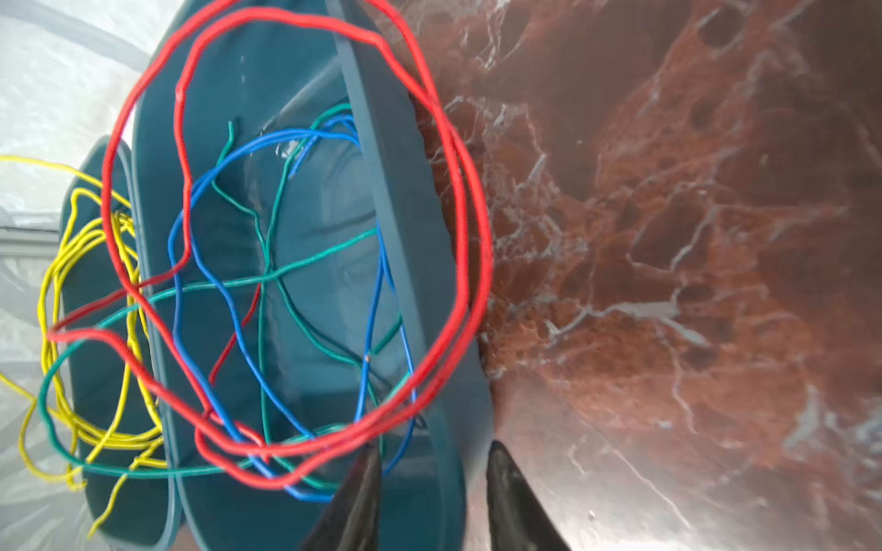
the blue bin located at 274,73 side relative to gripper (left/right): left
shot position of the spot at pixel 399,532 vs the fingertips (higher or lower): lower
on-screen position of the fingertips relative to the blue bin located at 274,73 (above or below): below
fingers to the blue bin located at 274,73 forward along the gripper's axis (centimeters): 15
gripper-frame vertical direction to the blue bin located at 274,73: up
